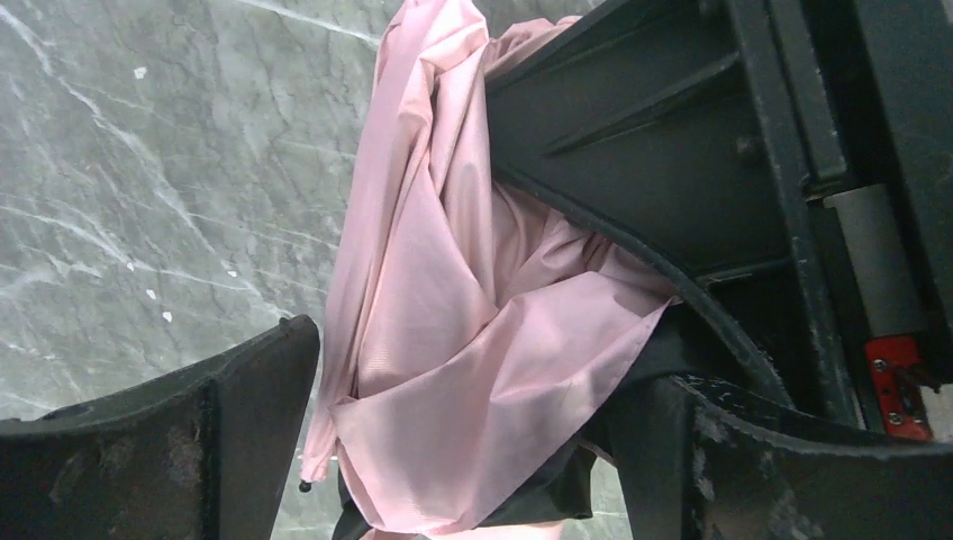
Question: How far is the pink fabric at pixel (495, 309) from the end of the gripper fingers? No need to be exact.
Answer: The fingertips are 3 centimetres from the pink fabric at pixel (495, 309).

